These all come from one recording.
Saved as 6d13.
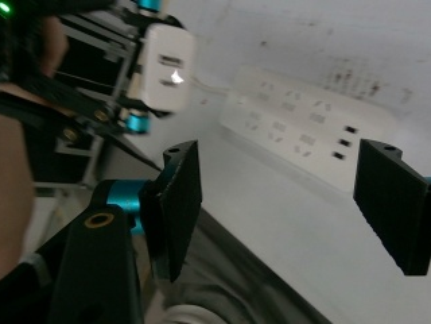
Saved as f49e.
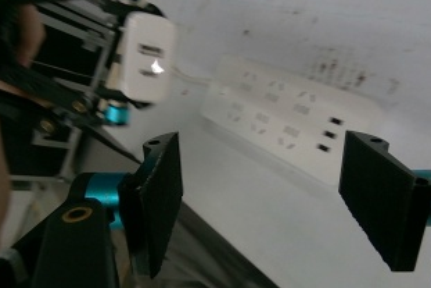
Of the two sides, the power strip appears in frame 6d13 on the right.
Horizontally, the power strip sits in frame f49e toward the right.
